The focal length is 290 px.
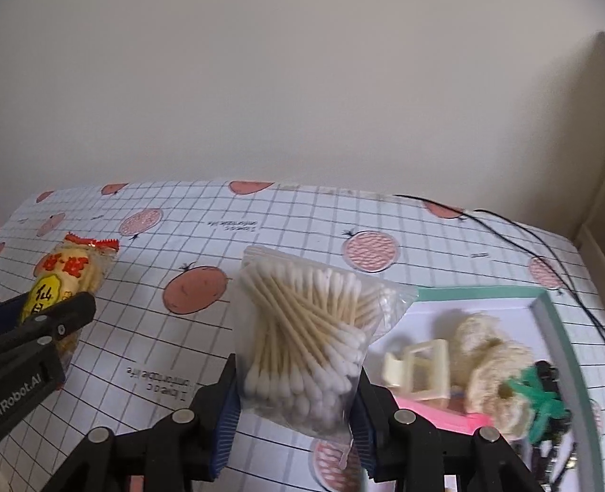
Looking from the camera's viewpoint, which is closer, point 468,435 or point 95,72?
point 468,435

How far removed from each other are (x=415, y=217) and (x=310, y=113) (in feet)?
0.72

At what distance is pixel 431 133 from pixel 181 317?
0.42 meters

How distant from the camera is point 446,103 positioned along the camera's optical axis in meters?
0.36

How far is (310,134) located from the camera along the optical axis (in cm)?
44.2

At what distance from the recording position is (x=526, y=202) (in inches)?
16.29

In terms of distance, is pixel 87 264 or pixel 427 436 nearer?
pixel 427 436

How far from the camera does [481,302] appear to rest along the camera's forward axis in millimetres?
250

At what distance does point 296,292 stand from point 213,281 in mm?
203

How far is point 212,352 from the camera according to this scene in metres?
0.23

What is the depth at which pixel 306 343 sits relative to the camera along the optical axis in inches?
3.91

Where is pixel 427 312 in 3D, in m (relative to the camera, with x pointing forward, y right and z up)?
(0.253, 0.119, -0.060)

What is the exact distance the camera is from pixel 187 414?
2.70 inches

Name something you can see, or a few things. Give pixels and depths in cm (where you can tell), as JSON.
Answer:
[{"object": "green clip", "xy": [541, 396]}, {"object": "cream hair clip", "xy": [420, 370], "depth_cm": 18.1}, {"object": "black cable", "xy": [570, 278]}, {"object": "teal-rimmed tray", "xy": [560, 333]}]

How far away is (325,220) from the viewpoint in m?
0.37

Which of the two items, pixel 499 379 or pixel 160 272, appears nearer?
pixel 499 379

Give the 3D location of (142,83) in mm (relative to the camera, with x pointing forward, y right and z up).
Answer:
(412, -280, 306)

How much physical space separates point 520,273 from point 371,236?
8.13 inches
